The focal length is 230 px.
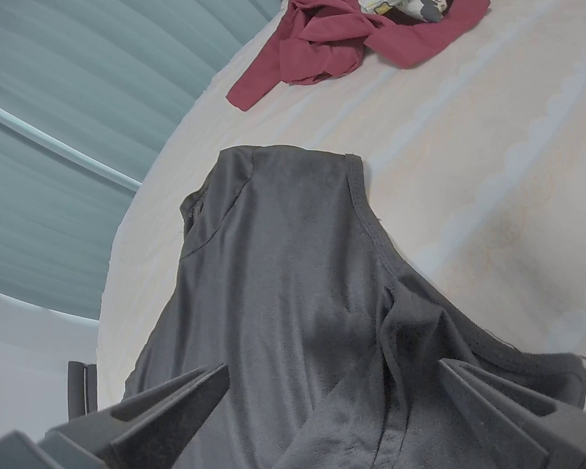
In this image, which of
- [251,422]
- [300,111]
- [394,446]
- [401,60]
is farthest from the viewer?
[300,111]

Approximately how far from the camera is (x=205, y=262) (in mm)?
251

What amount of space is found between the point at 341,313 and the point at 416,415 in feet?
0.217

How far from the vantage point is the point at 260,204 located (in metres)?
0.218

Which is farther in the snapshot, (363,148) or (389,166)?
(363,148)

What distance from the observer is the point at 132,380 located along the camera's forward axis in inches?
12.17

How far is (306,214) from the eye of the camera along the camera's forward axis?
16.6 centimetres

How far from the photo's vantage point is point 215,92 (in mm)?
717

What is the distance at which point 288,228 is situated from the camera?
17.6 centimetres

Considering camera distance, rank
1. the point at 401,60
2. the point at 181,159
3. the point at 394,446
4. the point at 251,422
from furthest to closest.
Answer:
the point at 181,159 → the point at 401,60 → the point at 251,422 → the point at 394,446

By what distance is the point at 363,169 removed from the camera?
16.2 cm

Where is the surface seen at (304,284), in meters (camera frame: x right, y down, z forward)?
(0.007, 0.032, 0.146)

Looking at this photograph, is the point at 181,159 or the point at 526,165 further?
the point at 181,159

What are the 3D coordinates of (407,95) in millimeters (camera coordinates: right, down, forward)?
(91, -119, 161)

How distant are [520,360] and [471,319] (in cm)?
3.1

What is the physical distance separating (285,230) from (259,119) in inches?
9.04

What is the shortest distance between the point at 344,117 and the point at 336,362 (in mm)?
202

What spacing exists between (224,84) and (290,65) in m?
0.521

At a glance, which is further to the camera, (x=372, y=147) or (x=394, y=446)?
(x=372, y=147)

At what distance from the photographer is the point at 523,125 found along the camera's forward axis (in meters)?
0.092

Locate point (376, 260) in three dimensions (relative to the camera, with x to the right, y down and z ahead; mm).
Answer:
(48, 15, 127)

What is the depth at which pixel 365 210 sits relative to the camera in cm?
14.2

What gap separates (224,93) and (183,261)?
547mm
